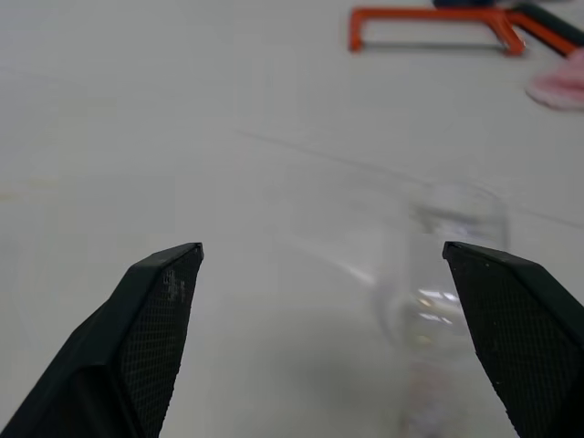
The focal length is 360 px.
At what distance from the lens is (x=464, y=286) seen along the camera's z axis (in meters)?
0.09

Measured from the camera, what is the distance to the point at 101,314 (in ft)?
0.21

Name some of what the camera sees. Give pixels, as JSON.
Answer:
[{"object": "wine glass", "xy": [443, 275]}]

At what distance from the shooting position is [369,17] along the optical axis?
0.43 metres

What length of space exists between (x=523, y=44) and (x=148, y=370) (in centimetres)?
50.6

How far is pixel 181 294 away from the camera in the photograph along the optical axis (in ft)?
0.28

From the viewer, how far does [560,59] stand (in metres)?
0.40

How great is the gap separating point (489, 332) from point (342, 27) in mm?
426

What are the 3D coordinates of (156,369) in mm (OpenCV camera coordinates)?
(-26, 29, 69)

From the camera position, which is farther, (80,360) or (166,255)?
(166,255)

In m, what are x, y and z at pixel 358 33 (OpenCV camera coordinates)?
(0.079, -0.215, 0.404)

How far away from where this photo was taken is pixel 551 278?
0.07m

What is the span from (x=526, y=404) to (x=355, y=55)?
389 millimetres

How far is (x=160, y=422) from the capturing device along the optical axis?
7.1cm

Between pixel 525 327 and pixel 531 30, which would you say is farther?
pixel 531 30

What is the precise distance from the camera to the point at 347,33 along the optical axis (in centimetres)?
41.4

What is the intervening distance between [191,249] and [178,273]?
13 mm
